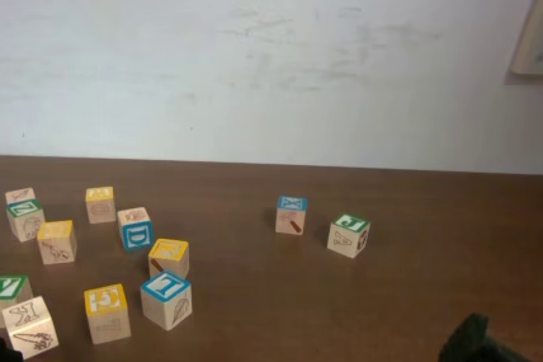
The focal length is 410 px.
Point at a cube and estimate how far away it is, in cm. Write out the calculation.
Pixel: (165, 290)
Endpoints: (166, 272), (166, 329)
Size in the image = 329 − 272 = 57 px
Actual size ≈ 4.6 cm
Depth = focal length × actual size / size in the image = 410 × 4.6 / 57 = 33.1 cm
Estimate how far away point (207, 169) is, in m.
0.61
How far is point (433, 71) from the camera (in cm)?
54.6
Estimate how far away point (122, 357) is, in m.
0.31
